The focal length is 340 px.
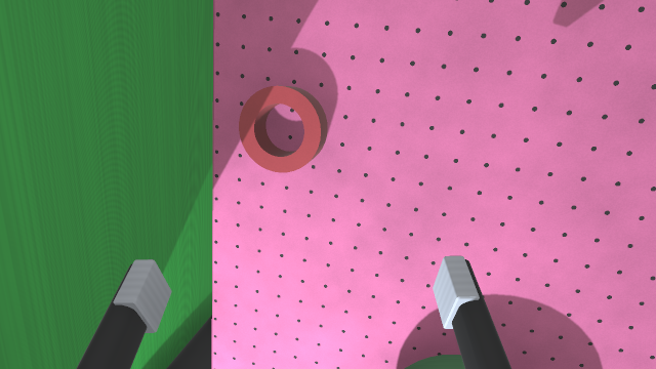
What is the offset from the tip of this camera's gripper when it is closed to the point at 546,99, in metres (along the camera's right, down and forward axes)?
(0.131, -0.080, 0.060)

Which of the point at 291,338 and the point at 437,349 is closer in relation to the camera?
the point at 437,349

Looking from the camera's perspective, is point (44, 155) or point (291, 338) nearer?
point (291, 338)

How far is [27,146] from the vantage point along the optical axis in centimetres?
27.8

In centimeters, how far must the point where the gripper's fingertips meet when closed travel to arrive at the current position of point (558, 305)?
18.6

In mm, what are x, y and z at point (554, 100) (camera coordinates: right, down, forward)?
(124, -46, 187)

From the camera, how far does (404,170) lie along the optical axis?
0.702 feet

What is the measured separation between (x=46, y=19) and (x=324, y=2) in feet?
0.799

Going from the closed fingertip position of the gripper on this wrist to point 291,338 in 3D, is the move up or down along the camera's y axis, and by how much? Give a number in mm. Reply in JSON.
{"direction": "down", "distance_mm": 88}

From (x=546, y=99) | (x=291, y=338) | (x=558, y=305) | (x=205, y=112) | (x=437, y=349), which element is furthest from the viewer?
(x=205, y=112)

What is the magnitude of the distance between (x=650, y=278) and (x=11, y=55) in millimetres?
461

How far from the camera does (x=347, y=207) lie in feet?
0.750

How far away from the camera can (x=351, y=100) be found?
209 millimetres

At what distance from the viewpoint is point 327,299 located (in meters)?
0.252

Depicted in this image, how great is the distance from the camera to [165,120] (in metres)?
0.439

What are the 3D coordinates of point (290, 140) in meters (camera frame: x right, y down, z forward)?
(-0.025, -0.029, 0.225)

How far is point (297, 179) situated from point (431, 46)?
0.116 meters

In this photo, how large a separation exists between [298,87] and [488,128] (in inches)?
4.59

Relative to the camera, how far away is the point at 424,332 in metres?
0.242

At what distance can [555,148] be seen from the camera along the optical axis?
193 mm

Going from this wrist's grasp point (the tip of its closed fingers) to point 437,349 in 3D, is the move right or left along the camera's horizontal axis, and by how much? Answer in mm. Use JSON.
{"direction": "right", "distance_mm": 88}

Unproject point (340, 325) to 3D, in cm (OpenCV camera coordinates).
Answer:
(1.0, 10.6, 25.5)

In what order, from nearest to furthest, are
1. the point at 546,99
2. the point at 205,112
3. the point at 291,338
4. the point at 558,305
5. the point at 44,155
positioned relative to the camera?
the point at 546,99, the point at 558,305, the point at 291,338, the point at 44,155, the point at 205,112

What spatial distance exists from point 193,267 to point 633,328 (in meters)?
0.547

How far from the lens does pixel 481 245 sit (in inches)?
8.53

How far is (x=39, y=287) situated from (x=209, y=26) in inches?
15.34

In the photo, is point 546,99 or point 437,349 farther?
point 437,349
